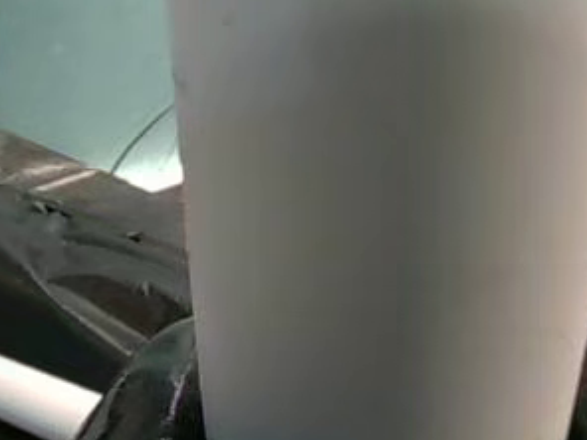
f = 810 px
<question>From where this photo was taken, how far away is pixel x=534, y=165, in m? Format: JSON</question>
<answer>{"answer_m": 0.055}</answer>
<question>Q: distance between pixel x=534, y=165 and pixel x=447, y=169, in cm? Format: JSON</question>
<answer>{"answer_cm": 0.6}</answer>
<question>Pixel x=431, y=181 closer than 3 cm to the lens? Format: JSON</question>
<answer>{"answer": false}</answer>
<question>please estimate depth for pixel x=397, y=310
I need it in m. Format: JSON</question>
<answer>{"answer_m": 0.056}</answer>
